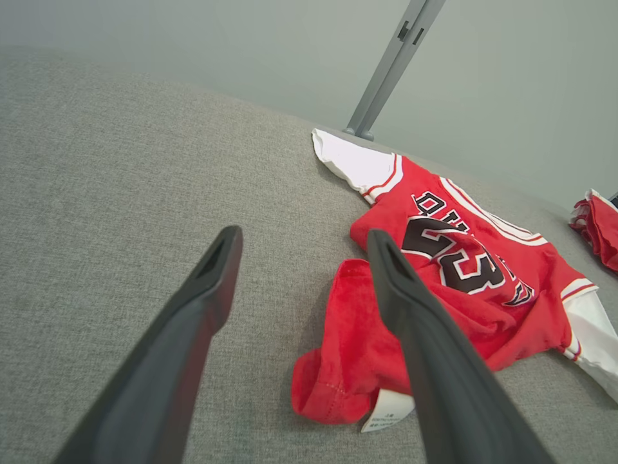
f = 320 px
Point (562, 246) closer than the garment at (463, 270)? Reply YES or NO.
NO

